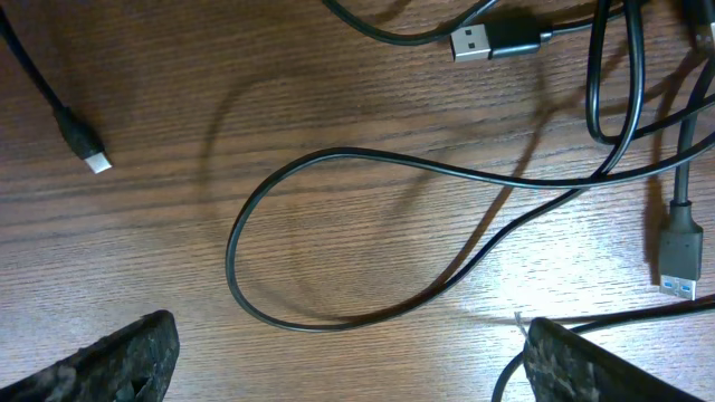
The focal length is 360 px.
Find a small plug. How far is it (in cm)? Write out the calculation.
Position in the image: (80, 137)
Edges: (70, 148), (94, 131)
Size in pixels = sqrt((94 - 70)^2 + (148 - 131)^2) = 29 px
Physical size ≈ 1.2 cm
Depth = focal length * physical size / size in pixels = 360 * 1.2 / 29 = 14.9 cm
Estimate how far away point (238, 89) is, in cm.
14.7
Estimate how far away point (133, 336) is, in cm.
7.7
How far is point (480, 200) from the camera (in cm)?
16.0
